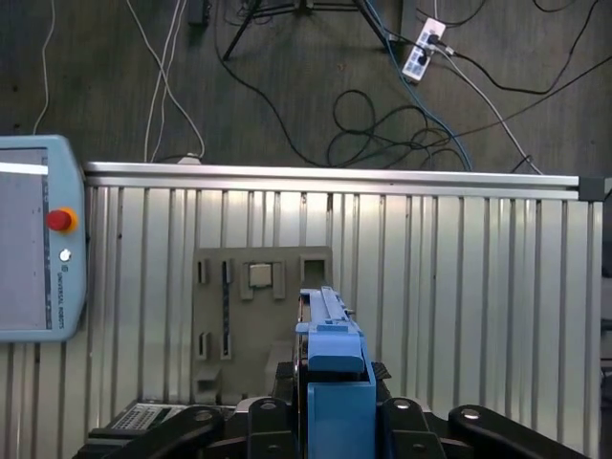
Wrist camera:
Question: Find out if the spot at pixel (382, 160) is farther than 100 cm from the camera
Answer: yes

Question: I'd like the distance from the camera to the power strip at (418, 51). Answer in cm.
Answer: 140.7

Question: What's the camera's distance to the grey parts tray at (260, 320) in cm?
Answer: 56.4

Question: How far is it from the ribbed metal table at (478, 288) over to the grey parts tray at (260, 320) in cm?
Answer: 33.4

Question: How far off is the disk at (334, 357) from whoever took this picture in cm?
Answer: 12.0

Question: Depth-wise, the spot at pixel (411, 57) or the spot at pixel (42, 308): which comes first?
Answer: spot at pixel (42, 308)

Question: In terms of depth, which comes first from the camera: the spot at pixel (315, 344) or the control tablet at (24, 240)?
Answer: spot at pixel (315, 344)

Question: Camera-to-ribbed metal table at (478, 288) range in cm?
Answer: 57.5

